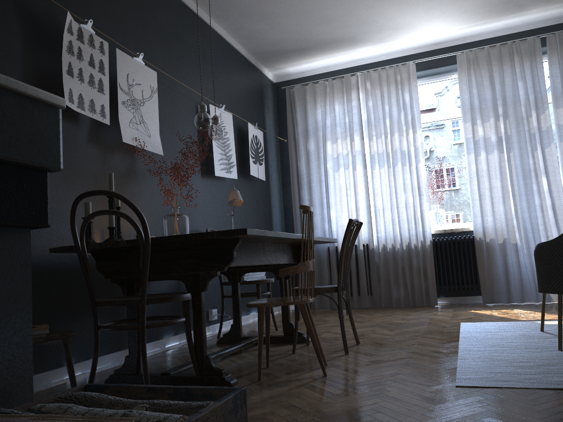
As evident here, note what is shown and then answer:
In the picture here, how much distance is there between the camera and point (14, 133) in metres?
1.01

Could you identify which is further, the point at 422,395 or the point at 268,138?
the point at 268,138

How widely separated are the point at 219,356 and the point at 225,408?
7.00 ft

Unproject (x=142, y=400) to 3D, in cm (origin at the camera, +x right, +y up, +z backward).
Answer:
(-26, -34, -90)

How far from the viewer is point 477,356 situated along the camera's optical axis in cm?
258

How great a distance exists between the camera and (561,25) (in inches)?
206

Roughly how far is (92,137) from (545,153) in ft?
14.3

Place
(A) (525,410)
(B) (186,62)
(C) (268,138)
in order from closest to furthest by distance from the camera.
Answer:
(A) (525,410)
(B) (186,62)
(C) (268,138)

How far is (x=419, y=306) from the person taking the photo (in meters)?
5.39

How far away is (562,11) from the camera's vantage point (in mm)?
5095

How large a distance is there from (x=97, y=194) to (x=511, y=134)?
4544mm

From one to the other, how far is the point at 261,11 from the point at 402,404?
3.99 m

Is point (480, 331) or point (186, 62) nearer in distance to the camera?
point (480, 331)

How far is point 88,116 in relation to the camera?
3.07 metres

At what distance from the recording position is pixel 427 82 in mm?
5887

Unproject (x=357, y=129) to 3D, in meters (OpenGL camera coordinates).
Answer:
(0.90, 1.07, -5.82)

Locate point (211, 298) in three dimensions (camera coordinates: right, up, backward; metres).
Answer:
(-0.61, -0.70, -4.31)

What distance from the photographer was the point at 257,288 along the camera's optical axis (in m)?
3.91

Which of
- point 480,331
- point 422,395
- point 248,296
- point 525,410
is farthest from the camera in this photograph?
point 248,296

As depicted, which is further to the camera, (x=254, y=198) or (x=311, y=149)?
(x=311, y=149)

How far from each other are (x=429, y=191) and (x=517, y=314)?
1993mm

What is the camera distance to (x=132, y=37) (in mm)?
3587

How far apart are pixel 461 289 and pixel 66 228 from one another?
409 cm
